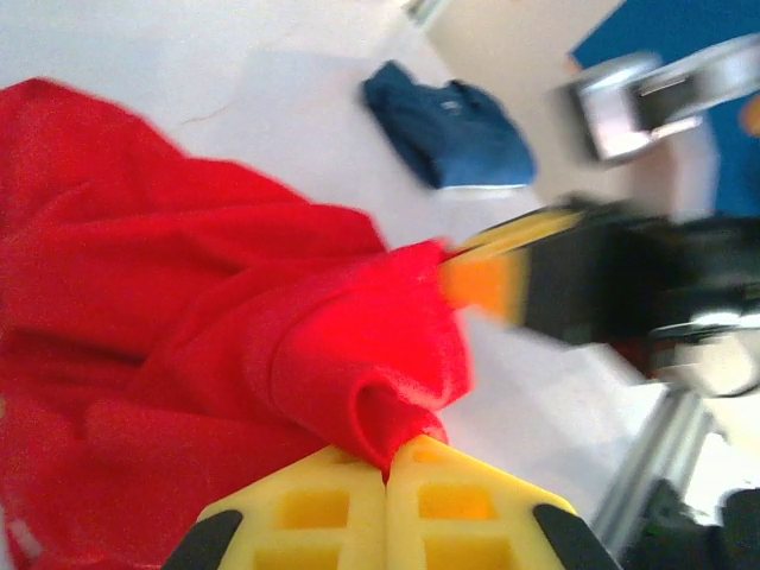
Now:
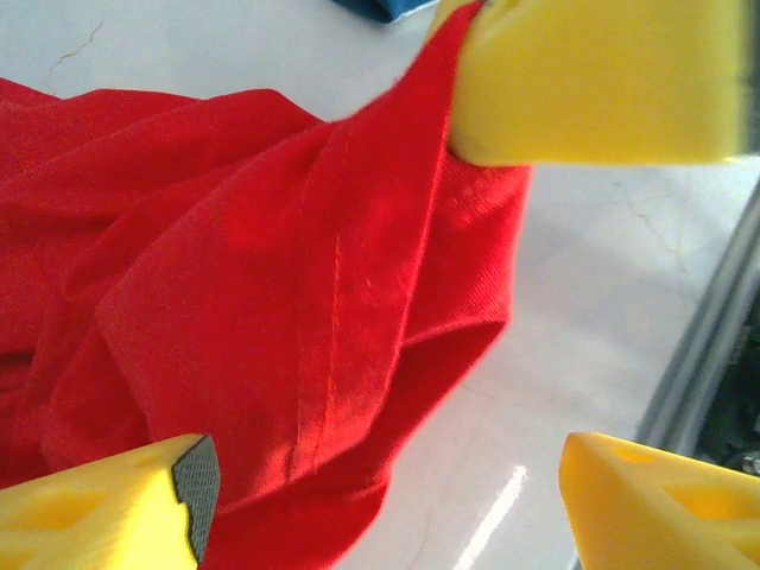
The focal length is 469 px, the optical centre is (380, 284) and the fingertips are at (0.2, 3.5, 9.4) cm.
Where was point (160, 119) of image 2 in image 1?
[285, 207]
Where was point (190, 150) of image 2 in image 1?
[300, 238]
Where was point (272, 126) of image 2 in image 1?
[358, 241]
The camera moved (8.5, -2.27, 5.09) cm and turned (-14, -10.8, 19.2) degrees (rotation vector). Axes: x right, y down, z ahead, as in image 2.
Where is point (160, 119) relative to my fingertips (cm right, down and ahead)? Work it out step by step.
Same point in image 1: (285, 207)
Lens distortion: small
Corrected for the turn = (285, 207) rotated by (14, 10.8, -19.2) degrees = (330, 111)
Shift in x = 330 − 160 = 170 px
Pixels from centre = 330 − 380 = -50 px
Depth = (focal length × move right − pixels from centre × move ahead) / shift = (469 × 8.5 − (-50) × 5.09) / 170 = (3986.5 − (-254.5)) / 170 = 4241 / 170 = 24.9 cm
Right of the camera ≈ -11.8 cm
Down from the camera ≈ -8.9 cm
Offset = (right, down, depth) − fingertips = (-11.8, -8.9, 24.9) − (0.2, 3.5, 9.4) = (-12.0, -12.4, 15.5) cm
Between the fingers? no
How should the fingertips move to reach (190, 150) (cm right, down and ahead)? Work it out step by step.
Same point in image 1: (300, 238)
Lens distortion: small
Corrected for the turn = (300, 238) rotated by (14, 10.8, -19.2) degrees = (356, 136)
Shift in x = 356 − 190 = 166 px
Pixels from centre = 356 − 380 = -24 px
Depth = (focal length × move right − pixels from centre × move ahead) / shift = (469 × 8.5 − (-24) × 5.09) / 166 = (3986.5 − (-122.16)) / 166 = 4108.66 / 166 = 24.8 cm
Right of the camera = (x − centre x) × depth / focal length = (190 − 380) × 24.8 / 469 = -10.0 cm
Down from the camera = (y − centre y) × depth / focal length = (150 − 284) × 24.8 / 469 = -7.1 cm
Offset = (right, down, depth) − fingertips = (-10.0, -7.1, 24.8) − (0.2, 3.5, 9.4) = (-10.2, -10.6, 15.4) cm
Between the fingers? no
